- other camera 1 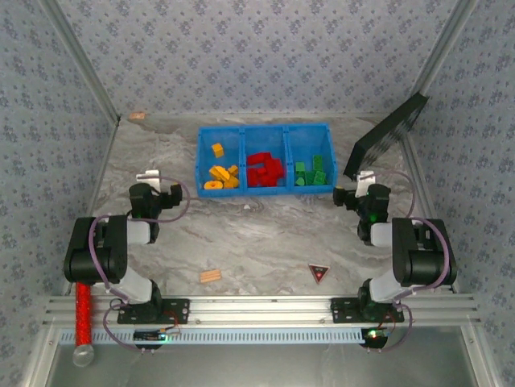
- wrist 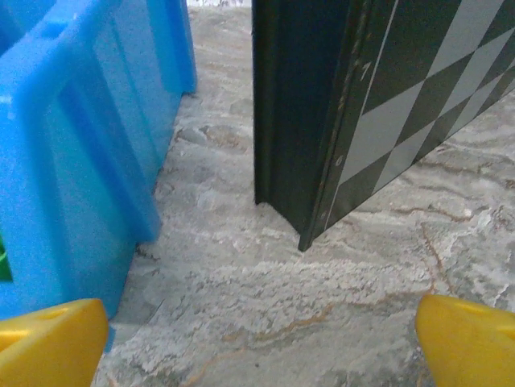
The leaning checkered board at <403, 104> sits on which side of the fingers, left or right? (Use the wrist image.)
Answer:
Right
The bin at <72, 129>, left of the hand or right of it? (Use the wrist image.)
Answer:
Left
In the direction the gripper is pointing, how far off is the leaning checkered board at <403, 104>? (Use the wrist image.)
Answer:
About 6.3 cm
